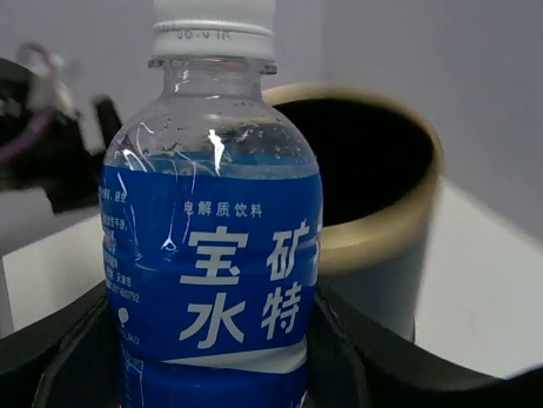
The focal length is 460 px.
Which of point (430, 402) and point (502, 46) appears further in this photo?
point (502, 46)

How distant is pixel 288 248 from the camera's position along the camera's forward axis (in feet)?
0.35

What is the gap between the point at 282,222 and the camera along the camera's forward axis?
10.4 centimetres

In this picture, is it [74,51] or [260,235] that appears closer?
[260,235]

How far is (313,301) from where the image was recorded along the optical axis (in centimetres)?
11.7

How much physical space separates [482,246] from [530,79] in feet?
0.74

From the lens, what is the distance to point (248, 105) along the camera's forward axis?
0.380ft

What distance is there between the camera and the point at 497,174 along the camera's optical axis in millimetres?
680

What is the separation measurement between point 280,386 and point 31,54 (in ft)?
2.28

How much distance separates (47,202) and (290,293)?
78.6 centimetres

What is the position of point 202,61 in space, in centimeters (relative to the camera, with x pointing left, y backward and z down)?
(1.7, -11.1, -3.4)

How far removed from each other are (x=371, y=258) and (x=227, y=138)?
0.27m

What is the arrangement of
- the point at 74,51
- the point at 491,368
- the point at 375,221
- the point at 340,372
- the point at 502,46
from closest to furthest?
the point at 340,372 → the point at 375,221 → the point at 491,368 → the point at 502,46 → the point at 74,51

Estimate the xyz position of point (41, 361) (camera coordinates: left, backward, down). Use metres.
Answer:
(0.039, -0.074, 0.027)

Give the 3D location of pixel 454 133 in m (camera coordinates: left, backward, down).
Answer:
(-0.276, -0.722, -0.106)

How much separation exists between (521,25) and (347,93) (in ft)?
0.82

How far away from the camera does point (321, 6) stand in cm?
87.1

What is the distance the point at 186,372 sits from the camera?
0.10 meters

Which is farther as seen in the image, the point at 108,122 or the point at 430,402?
the point at 108,122

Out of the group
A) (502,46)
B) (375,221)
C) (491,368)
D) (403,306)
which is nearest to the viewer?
(375,221)

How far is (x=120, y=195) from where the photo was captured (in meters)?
0.10

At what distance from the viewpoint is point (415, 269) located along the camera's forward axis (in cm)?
41.7

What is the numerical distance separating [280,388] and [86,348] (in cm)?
4.9
